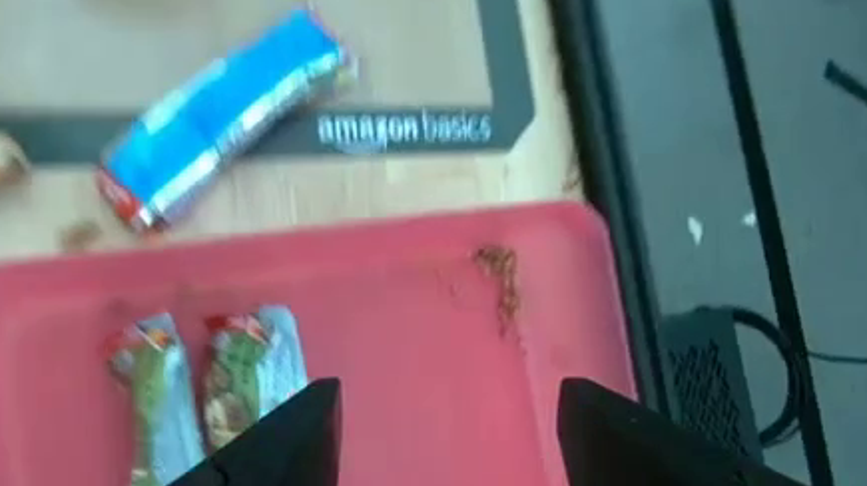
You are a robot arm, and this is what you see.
Euclidean distance, fingertips → the pink bin at x=407, y=309?

0.203 m

